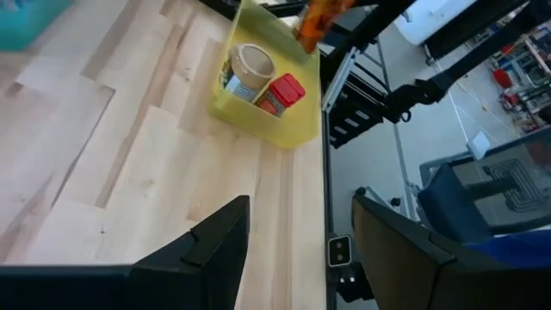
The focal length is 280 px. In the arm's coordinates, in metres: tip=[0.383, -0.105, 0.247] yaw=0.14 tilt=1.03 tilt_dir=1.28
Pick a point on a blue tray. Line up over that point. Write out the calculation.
Blue tray: at (23, 22)
Where the gripper would land: (149, 281)
Offset right in the image ≈ -0.190 m
Offset up in the image ≈ 0.233 m
Image right, in the arm's axes = (cos(yaw), sin(yaw)) = (cos(0.14), sin(0.14)) = (0.990, 0.140)
Image up, in the arm's axes = (-sin(yaw), cos(yaw)) = (-0.140, 0.990)
Move = offset right * image right + offset up * image up = -0.190 * (0.990, 0.140) + 0.233 * (-0.140, 0.990) = (-0.221, 0.204) m
New position = tip + move = (0.383, -0.105) + (-0.221, 0.204) = (0.162, 0.099) m
Length of the move = sqrt((-0.221)^2 + 0.204^2) = 0.301 m
Lined up before the move (within 0.02 m)? 0.301 >= 0.02, so no
